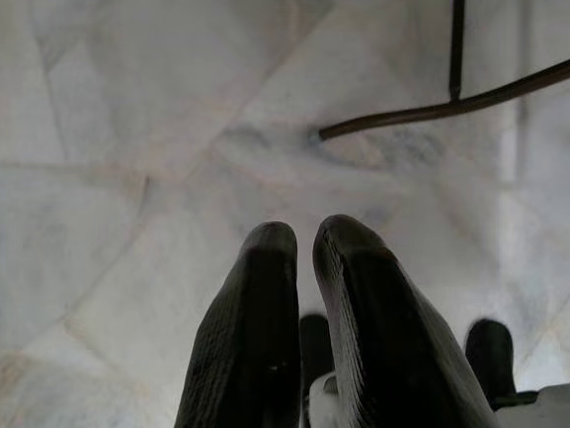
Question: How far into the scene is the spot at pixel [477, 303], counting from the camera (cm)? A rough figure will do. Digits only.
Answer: 66

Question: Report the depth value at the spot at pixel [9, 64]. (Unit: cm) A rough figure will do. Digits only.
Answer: 76

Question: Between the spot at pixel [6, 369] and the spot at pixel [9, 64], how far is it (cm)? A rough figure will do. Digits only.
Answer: 56

